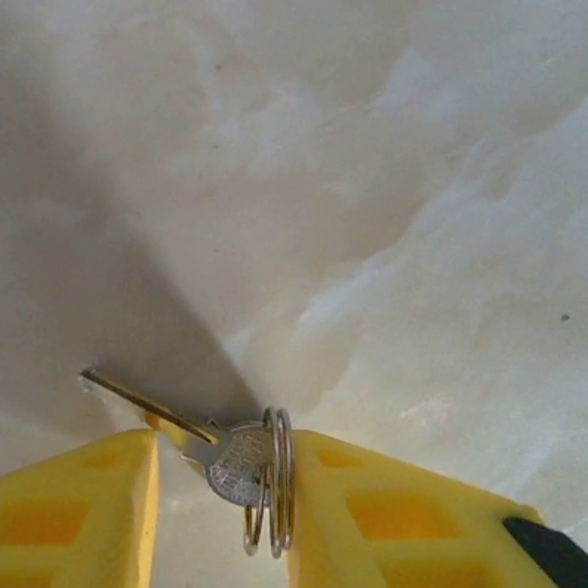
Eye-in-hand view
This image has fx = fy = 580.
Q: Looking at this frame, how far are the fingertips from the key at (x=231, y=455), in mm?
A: 5
